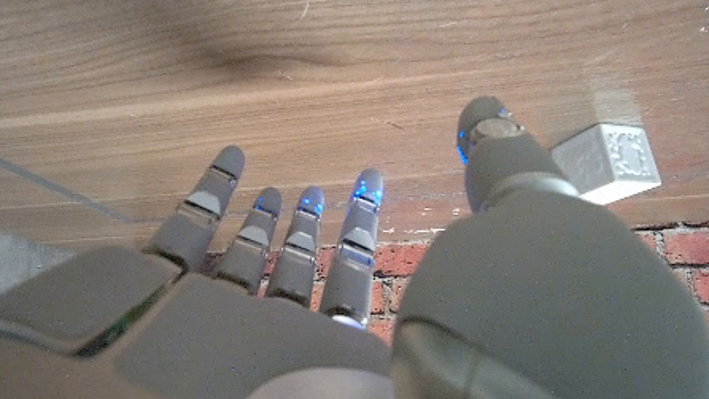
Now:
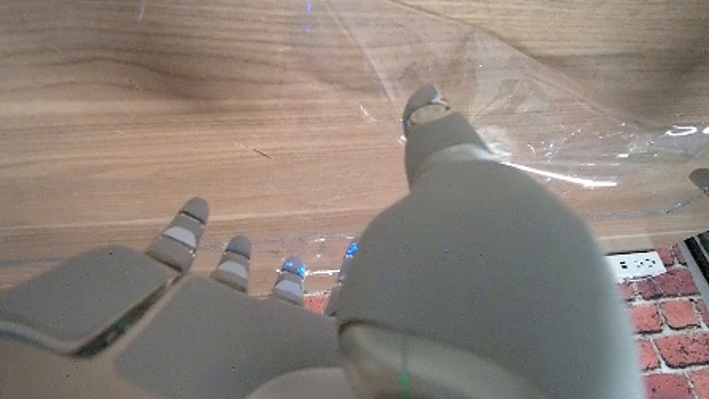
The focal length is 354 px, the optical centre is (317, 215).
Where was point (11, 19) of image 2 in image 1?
[188, 33]
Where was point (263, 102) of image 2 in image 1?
[409, 79]
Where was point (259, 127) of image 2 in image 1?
[399, 103]
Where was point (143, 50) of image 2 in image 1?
[301, 44]
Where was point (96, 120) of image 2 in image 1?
[245, 108]
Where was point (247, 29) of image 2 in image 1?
[411, 11]
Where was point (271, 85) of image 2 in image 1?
[422, 62]
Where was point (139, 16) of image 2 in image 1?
[303, 14]
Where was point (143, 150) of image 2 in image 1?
[283, 130]
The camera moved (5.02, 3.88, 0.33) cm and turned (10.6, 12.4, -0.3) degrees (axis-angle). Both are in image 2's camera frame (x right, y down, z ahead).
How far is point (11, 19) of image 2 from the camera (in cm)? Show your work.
Same point in image 1: (188, 33)
Lens distortion: small, but non-square pixels can throw off triangulation
Depth ≈ 19.3 cm
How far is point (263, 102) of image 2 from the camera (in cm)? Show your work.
Same point in image 1: (409, 79)
Lens distortion: small, but non-square pixels can throw off triangulation
Depth ≈ 26.8 cm
